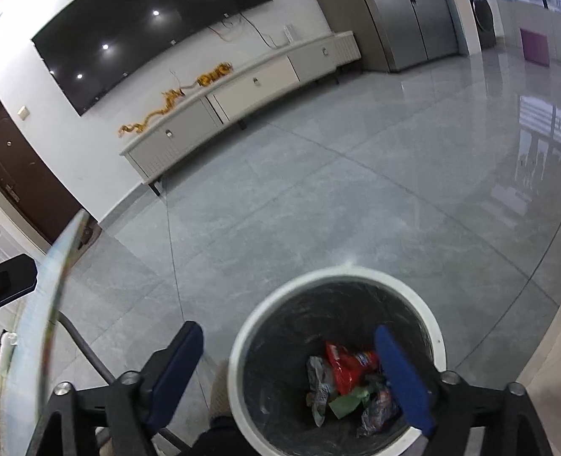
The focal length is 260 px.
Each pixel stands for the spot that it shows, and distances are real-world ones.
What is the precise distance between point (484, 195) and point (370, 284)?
619 millimetres

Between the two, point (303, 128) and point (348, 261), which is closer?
point (348, 261)

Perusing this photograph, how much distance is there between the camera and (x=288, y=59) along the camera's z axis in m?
1.52

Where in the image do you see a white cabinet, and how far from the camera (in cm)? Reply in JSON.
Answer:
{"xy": [251, 85], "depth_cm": 153.0}

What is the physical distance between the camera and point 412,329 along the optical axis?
0.26 metres

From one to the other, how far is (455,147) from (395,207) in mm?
420

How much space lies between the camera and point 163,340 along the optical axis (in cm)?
74.6

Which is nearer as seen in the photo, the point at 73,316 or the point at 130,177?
the point at 73,316

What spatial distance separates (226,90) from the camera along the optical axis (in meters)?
1.48

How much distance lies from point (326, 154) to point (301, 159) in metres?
0.12

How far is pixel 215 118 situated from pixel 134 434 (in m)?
1.74

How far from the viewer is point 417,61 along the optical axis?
1.52m

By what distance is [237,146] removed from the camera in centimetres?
157.5

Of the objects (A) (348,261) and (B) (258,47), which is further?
(B) (258,47)

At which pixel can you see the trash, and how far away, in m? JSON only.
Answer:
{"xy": [348, 384], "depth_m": 0.340}

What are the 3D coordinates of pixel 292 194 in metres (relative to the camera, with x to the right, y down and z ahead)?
(0.044, -0.129, 0.978)

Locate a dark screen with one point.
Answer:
[146,25]

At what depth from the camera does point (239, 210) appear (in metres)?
1.05

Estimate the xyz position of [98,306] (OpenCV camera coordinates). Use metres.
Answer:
(-0.973, 0.385, 1.087)

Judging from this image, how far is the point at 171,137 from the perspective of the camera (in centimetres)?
148.7
